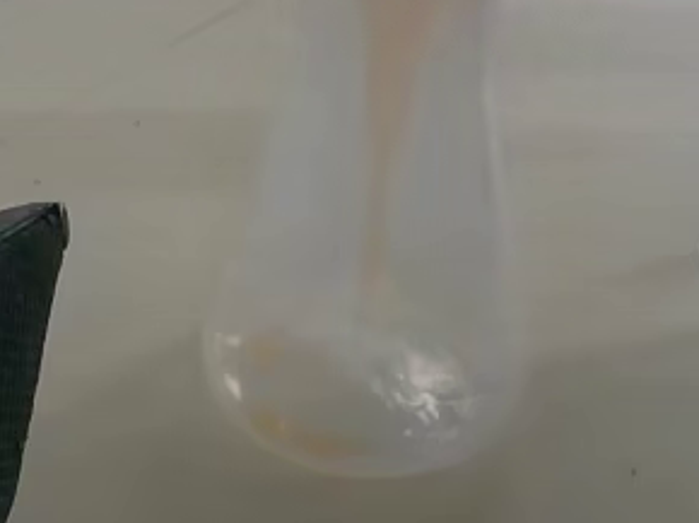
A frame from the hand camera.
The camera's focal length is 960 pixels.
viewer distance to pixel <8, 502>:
86 millimetres
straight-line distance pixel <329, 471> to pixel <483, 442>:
43 millimetres
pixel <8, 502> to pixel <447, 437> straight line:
187 millimetres
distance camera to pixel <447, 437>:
263 millimetres
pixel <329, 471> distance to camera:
252 millimetres
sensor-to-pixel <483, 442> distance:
262 millimetres
